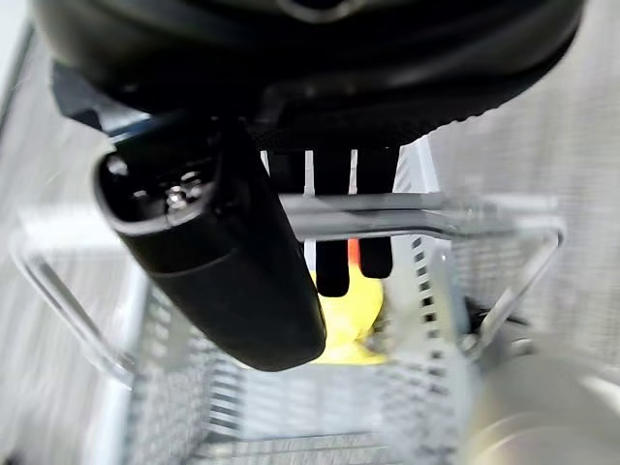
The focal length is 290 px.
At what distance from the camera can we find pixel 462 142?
0.590 m

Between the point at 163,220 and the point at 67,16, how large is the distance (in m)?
0.030

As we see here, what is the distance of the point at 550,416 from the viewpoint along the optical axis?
0.194 m

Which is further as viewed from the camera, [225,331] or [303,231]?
[303,231]

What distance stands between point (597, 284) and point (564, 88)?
350 millimetres

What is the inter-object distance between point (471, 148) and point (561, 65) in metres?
0.203

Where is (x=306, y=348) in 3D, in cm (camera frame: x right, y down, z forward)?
(0.0, 2.8, 7.6)

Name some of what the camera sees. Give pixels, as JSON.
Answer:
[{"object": "clear basket handle", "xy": [407, 204]}]

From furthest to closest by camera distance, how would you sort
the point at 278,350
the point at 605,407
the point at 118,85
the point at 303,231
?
the point at 605,407 > the point at 303,231 > the point at 278,350 > the point at 118,85

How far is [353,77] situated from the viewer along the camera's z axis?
0.046 meters

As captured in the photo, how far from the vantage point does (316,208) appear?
107 mm

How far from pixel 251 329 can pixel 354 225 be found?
0.055 m

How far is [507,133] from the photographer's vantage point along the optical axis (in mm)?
556

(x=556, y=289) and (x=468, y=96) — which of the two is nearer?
(x=468, y=96)

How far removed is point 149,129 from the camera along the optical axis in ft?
0.161

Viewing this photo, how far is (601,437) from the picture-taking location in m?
0.173

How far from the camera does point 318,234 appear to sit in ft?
0.351

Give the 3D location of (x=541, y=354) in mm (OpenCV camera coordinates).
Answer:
(202, 98, 253)
